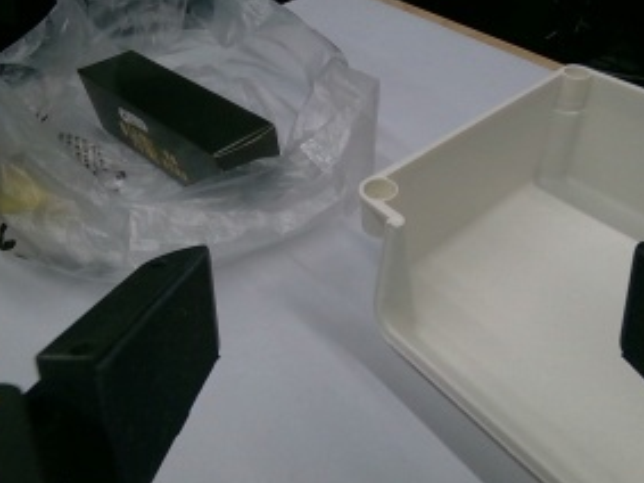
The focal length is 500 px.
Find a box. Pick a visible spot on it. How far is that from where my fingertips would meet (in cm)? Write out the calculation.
Where the fingertips would meet: pixel (413, 261), depth ≈ 11.2 cm
Box: pixel (176, 117), depth ≈ 33.0 cm
Forward = object depth − fingertip depth = 33.0 − 11.2 = 21.8 cm
Right of the fingertips ≈ -14.2 cm
Down from the fingertips ≈ -8.3 cm
Distance = √(forward² + right² + down²) = √(21.8² + (-14.2)² + (-8.3)²) = 27.3 cm
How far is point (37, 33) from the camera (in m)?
0.35
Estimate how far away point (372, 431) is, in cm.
23.4
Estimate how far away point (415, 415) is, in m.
0.24
